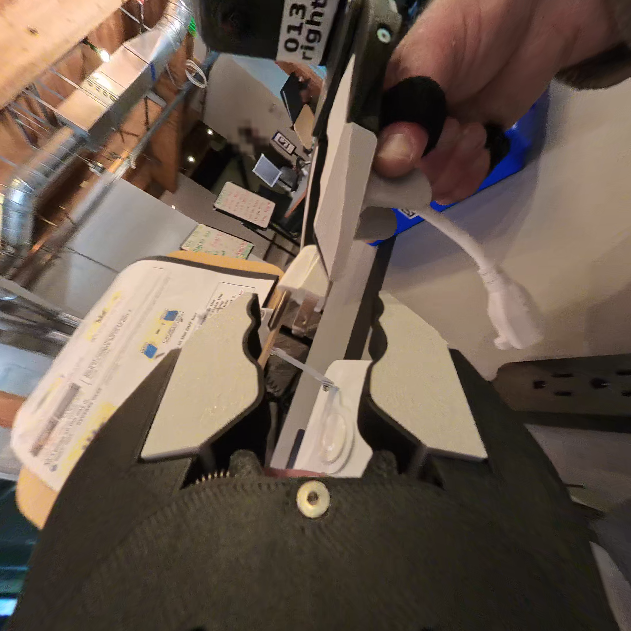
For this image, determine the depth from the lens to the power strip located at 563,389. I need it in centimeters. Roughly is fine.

17cm.

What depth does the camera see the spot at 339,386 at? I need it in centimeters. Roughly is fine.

41cm.

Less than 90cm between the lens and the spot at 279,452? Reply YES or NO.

YES.

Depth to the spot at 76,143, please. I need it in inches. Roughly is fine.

102in.

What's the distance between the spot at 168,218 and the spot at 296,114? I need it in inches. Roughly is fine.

122in.

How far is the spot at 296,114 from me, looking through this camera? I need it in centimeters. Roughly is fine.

224cm.

